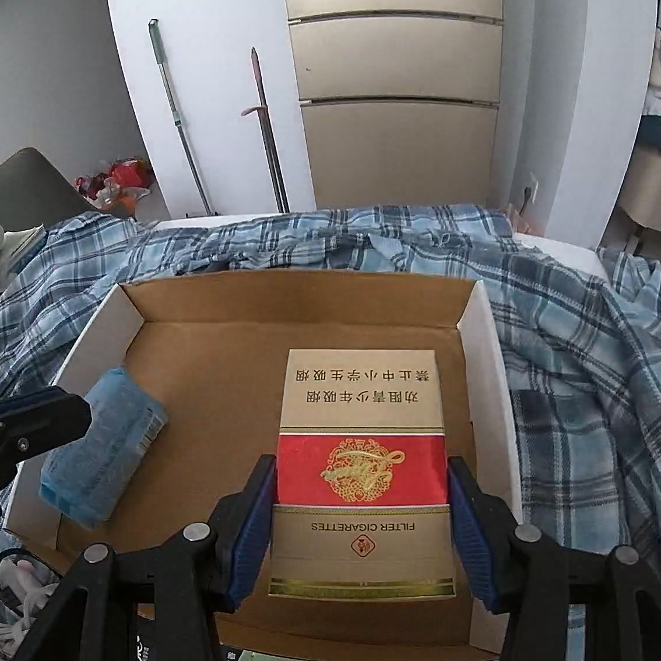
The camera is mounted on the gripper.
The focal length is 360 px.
Looking at this image, is the cardboard box seen at 360,525 placed to the right or the left of the blue plaid cloth seen at 613,396? -> left
Answer farther or closer: relative to the camera, which way must the cardboard box seen at 360,525 move to reach the blue plaid cloth seen at 613,396? -> farther
Taking the cardboard box seen at 360,525 as the fixed target, in which direction, right or left, must the blue tissue pack travel within the frame? -> right
Is the cardboard box seen at 360,525 too wide for the robot's fingers, which open to 34 millimeters? -> yes
Down or up in the picture: which way must the blue plaid cloth seen at 613,396 go to end up at the cardboard box seen at 360,525? -> down
